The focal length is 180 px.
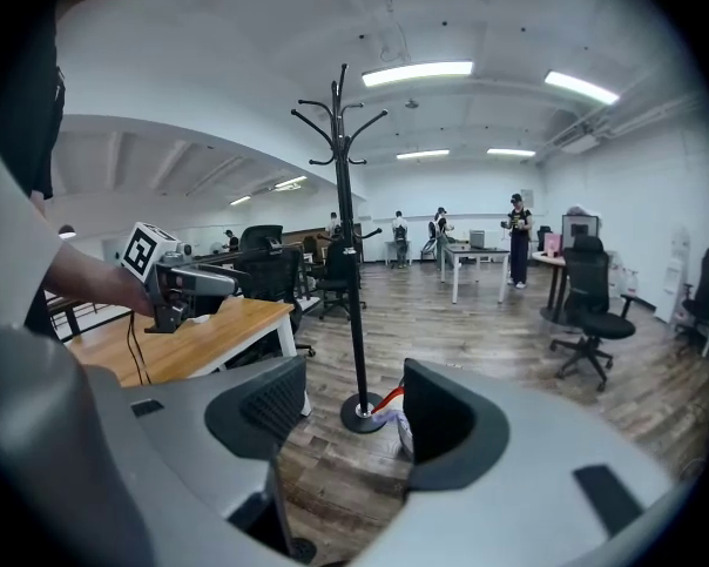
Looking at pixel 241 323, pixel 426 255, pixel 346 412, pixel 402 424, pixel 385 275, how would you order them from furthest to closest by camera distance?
pixel 426 255
pixel 385 275
pixel 346 412
pixel 241 323
pixel 402 424

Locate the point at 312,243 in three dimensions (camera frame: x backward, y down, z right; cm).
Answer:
(-608.7, -141.3, -148.0)

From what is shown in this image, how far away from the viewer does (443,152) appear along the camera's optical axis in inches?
121.69

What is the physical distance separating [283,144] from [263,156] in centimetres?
39.4

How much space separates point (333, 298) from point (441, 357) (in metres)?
1.917

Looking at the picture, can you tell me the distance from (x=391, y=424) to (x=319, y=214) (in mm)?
6083

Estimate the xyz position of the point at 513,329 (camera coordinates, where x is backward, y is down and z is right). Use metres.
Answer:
(-1.502, 0.510, 1.700)

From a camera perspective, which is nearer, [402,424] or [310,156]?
[402,424]

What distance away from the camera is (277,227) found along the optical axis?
116.0 cm

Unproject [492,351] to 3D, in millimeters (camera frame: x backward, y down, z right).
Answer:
(-1293, 616, 1218)

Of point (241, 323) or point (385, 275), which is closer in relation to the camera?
point (241, 323)

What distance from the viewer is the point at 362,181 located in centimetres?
475.4

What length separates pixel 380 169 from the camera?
15.735 ft

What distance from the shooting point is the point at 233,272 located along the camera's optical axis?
27.2 cm

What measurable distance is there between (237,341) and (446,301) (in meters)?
2.600

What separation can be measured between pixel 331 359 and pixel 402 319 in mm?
993

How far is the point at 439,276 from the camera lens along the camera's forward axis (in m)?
3.698

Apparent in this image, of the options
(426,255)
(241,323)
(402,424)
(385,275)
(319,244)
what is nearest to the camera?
(402,424)

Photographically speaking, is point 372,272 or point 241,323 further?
point 372,272

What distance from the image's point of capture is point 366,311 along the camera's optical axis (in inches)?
94.86

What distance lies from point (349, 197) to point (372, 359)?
4.266 ft

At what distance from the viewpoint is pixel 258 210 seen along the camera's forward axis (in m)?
5.575

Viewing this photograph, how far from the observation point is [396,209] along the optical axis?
507.2cm
